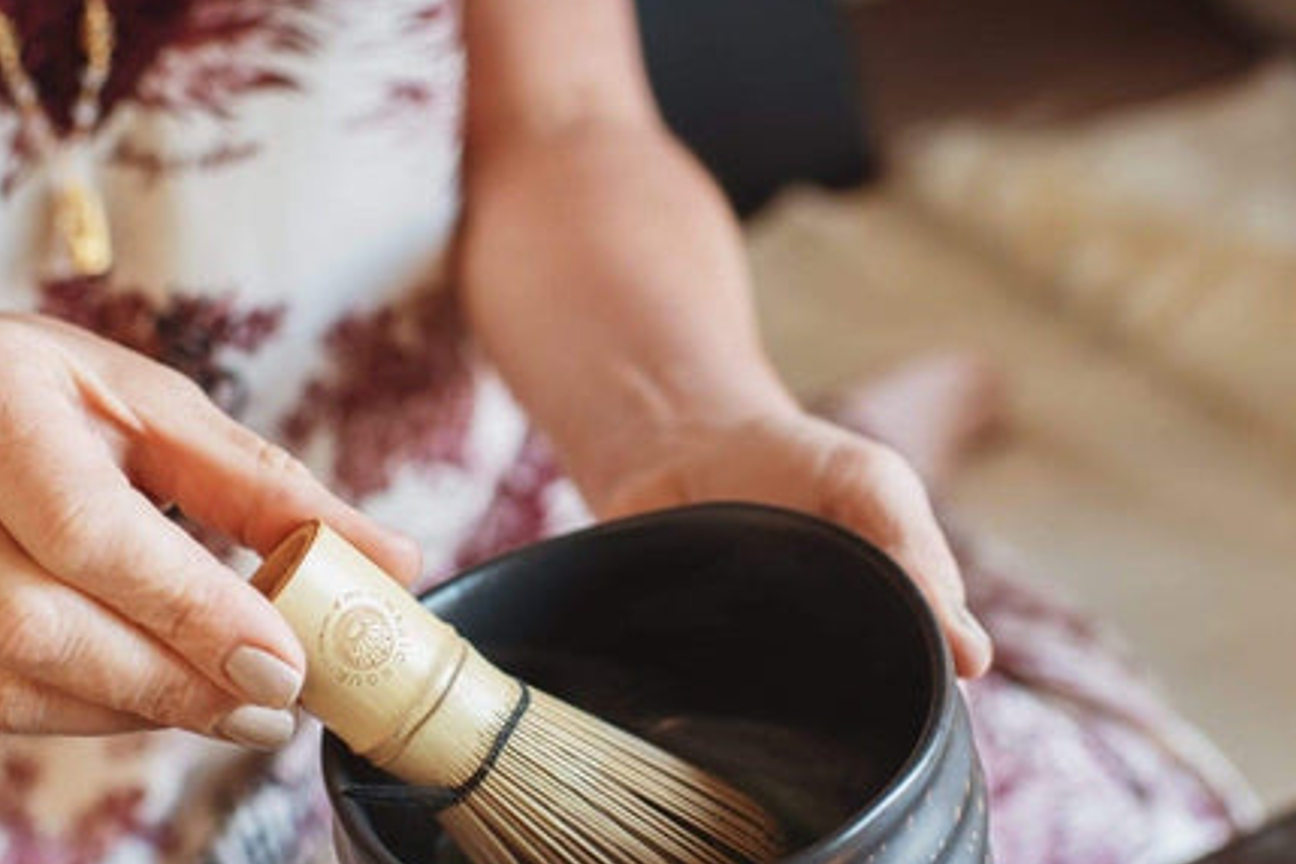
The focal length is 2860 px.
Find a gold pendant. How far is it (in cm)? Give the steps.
Location: (83, 228)
Endpoints: (67, 176), (95, 273)
Size in pixels = √((95 - 67)² + (273 - 176)²) = 101 px
True size ≈ 2.6 cm
Distance from the camera = focal length · true size / size in pixels = 2860 · 2.6 / 101 = 73.6 cm
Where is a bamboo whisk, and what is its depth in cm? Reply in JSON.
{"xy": [502, 747], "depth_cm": 51.7}
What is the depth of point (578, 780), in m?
0.526
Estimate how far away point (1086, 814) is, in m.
0.791
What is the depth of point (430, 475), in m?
0.810
